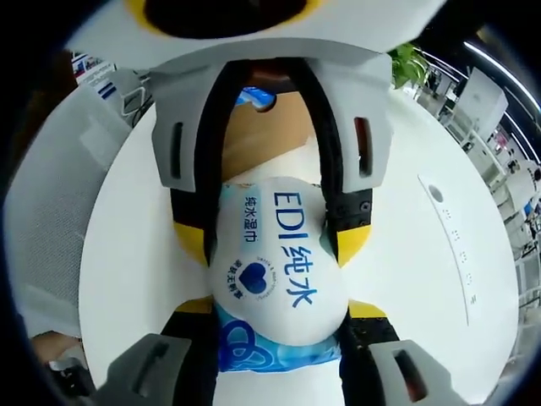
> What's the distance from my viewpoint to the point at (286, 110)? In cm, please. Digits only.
17.0
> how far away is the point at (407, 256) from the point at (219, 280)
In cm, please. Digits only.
20.3
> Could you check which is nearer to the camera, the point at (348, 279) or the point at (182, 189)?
point at (182, 189)
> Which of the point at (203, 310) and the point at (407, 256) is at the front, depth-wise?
point at (203, 310)
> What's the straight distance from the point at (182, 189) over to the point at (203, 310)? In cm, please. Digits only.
6.2
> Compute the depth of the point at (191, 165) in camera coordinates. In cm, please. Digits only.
7.2
